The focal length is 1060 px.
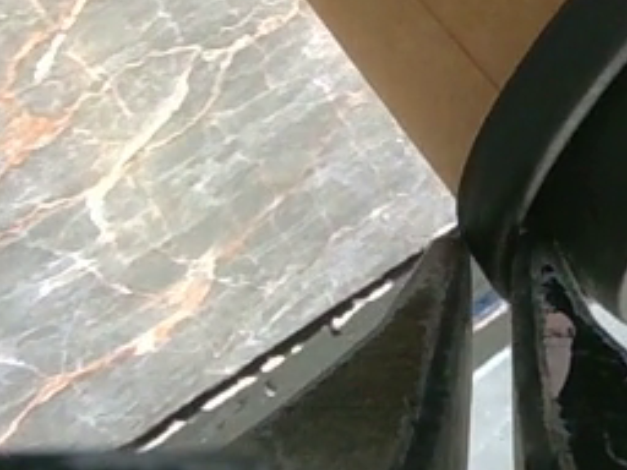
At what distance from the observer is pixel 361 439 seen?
78 mm

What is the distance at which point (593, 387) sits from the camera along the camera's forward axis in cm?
8.7

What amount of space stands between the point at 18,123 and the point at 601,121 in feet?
0.397

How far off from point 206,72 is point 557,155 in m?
0.118

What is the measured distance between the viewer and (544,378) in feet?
0.292

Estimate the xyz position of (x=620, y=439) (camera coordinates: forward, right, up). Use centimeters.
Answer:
(7.4, 2.2, -1.4)

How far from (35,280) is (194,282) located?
0.050 metres

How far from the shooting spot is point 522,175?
12.0cm

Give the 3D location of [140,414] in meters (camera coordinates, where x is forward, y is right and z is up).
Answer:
(0.312, -0.046, -0.049)

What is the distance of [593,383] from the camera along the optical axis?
8.8 centimetres

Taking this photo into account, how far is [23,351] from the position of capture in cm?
25.6

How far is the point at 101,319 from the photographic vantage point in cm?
26.6

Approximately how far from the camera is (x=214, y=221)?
264 millimetres

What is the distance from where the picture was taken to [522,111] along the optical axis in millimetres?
117

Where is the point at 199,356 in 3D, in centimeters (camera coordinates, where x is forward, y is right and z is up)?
(30.9, -3.0, -3.3)
